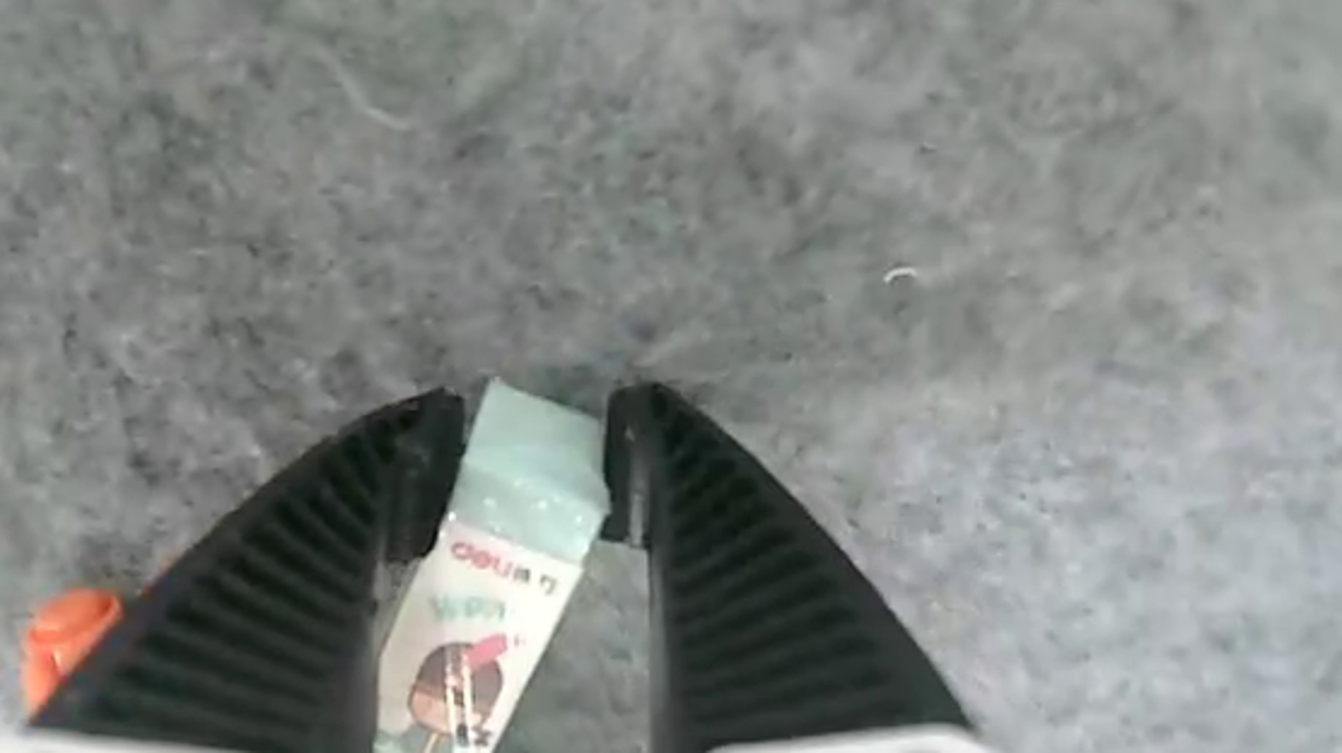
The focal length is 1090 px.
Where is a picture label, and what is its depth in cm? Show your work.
Position in the image: (500, 592)
Edge pixels: (393, 621), (524, 683)
Span in the image = sqrt((524 - 393)**2 + (683 - 621)**2) = 145 px
Actual span ~ 1.7 cm
Distance = focal length * actual span / span in the image = 1090 * 1.7 / 145 = 12.8 cm
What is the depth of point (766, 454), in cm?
12.7
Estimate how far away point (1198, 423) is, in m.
0.118
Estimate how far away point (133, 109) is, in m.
0.129
